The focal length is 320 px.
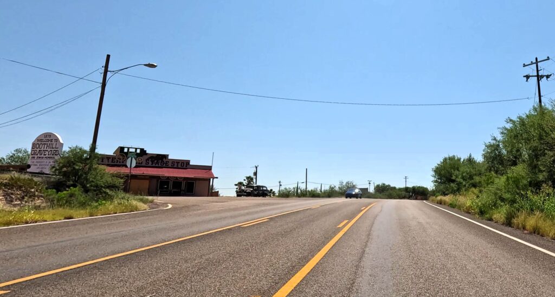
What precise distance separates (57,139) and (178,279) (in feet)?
57.6

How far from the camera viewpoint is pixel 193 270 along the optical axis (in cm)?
494

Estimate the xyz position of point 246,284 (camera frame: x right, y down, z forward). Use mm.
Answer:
(-418, 1823, 4297)

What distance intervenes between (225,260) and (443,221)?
10.5 m

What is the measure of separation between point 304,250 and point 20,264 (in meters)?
4.93

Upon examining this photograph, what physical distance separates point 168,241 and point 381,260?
462 cm

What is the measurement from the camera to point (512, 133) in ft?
62.4

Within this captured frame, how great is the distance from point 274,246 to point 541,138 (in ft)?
46.0

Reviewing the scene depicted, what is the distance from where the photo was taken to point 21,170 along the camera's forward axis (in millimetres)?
19734

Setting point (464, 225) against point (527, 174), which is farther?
point (527, 174)

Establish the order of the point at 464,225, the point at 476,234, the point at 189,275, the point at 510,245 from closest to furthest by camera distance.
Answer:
the point at 189,275 → the point at 510,245 → the point at 476,234 → the point at 464,225

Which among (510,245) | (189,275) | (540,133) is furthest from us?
(540,133)

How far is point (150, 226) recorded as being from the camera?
1004 centimetres

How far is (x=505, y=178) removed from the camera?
15.6 meters

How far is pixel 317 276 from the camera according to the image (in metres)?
4.78

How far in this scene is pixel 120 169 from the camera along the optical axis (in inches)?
1633

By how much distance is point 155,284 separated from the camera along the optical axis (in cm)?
423

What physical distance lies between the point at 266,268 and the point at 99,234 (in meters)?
5.32

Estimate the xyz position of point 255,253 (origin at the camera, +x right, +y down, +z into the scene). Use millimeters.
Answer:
(-429, 2044, 6266)

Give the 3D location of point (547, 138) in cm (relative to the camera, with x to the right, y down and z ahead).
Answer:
(1145, -41, 1362)

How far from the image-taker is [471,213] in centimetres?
1720

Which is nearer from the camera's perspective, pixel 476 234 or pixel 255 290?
pixel 255 290

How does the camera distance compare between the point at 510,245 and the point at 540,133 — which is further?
the point at 540,133
